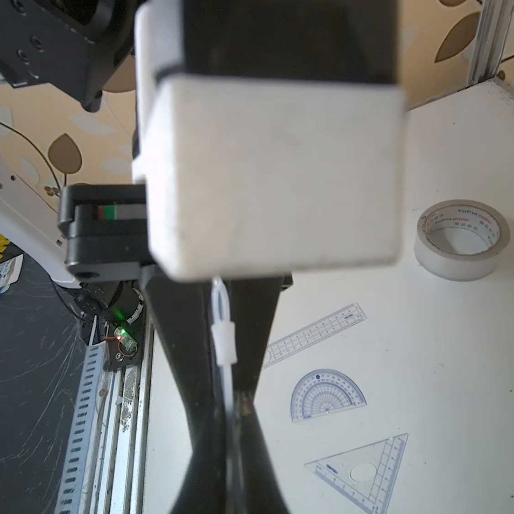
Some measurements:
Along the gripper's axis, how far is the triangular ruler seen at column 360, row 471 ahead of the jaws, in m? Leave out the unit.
0.127
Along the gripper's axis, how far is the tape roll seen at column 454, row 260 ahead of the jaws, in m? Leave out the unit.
0.268
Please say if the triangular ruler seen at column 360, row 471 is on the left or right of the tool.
right
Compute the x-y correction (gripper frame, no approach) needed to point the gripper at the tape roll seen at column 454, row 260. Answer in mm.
right: 282, down: 102
